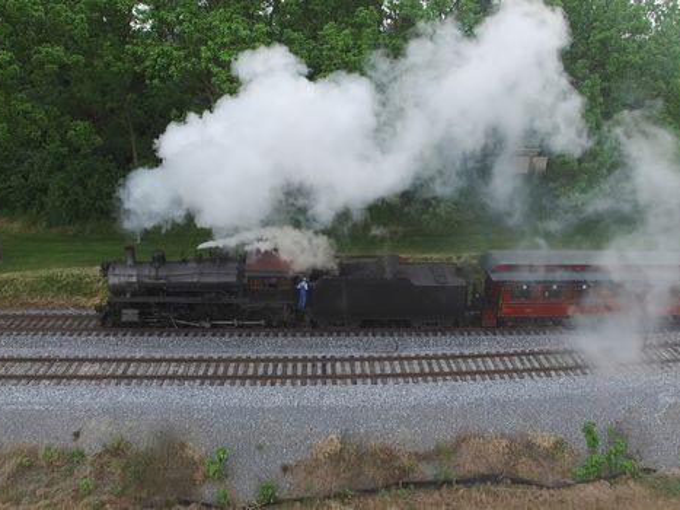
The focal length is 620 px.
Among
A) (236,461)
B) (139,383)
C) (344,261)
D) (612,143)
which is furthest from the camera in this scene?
(612,143)

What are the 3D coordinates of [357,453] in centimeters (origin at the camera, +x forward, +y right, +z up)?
(1177, 34, -377)

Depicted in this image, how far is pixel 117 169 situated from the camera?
84.7 feet

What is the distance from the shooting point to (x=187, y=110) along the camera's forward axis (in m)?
22.2

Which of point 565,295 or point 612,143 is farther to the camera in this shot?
point 612,143

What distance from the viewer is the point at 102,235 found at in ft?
84.0

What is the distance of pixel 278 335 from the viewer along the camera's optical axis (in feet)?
54.0

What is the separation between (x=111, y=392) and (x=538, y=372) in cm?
975

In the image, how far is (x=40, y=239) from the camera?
25333mm

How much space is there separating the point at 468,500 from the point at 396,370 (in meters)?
4.27

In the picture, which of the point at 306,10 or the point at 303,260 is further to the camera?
the point at 306,10

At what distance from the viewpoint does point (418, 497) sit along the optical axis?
10.9 m

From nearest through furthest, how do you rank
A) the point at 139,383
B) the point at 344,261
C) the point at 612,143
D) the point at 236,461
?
1. the point at 236,461
2. the point at 139,383
3. the point at 344,261
4. the point at 612,143

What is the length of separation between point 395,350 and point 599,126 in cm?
1001

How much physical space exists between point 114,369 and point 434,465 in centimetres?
780

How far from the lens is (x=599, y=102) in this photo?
18722 mm

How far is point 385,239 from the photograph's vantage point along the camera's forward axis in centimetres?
2403

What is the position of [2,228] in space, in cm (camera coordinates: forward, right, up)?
(2676, -1425, 113)

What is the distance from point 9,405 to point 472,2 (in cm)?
1574

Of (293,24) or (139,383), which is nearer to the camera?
(139,383)

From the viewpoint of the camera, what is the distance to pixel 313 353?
15.7m

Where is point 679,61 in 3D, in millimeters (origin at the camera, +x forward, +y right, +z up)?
(19137, 10671, 6066)

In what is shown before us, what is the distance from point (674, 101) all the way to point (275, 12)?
13.8m
